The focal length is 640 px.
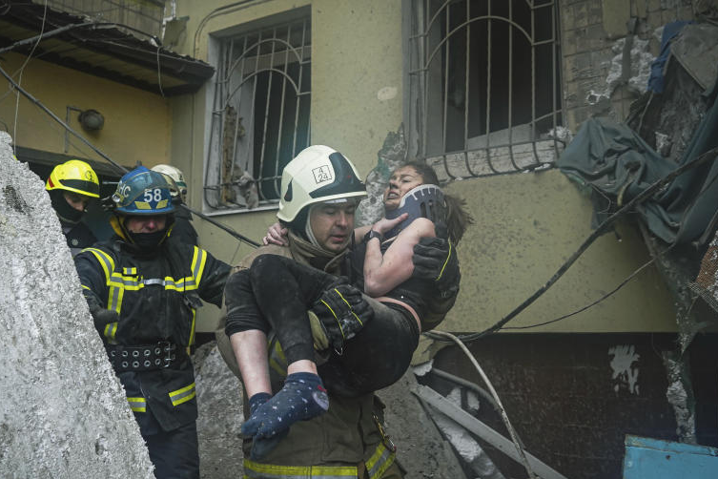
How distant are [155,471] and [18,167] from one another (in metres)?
1.87

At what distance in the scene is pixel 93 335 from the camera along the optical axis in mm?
1637

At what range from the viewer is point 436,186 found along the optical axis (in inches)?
122

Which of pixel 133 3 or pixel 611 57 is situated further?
pixel 133 3

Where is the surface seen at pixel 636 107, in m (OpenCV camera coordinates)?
(1.88, -0.89, 4.42)

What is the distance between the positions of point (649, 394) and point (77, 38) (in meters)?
5.45

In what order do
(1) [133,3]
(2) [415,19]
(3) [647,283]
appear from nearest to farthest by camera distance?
(3) [647,283] → (2) [415,19] → (1) [133,3]

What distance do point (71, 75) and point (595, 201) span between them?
4.99m

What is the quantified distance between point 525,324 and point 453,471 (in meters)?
1.24

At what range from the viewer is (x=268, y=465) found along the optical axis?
228 cm

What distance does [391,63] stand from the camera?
225 inches

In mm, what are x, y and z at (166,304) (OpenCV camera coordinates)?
(-988, 335, 3225)

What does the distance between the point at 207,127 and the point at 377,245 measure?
4.47 meters

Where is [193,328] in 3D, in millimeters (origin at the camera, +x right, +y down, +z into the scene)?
(-904, 486, 3427)

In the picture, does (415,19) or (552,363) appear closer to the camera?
(552,363)

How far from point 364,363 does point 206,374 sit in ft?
11.3

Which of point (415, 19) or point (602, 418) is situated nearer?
point (602, 418)

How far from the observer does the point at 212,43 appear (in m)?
6.90

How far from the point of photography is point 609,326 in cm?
449

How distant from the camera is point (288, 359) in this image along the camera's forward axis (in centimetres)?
204

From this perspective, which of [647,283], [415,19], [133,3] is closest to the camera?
[647,283]

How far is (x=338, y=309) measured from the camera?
2.11 meters

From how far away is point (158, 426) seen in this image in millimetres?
3118
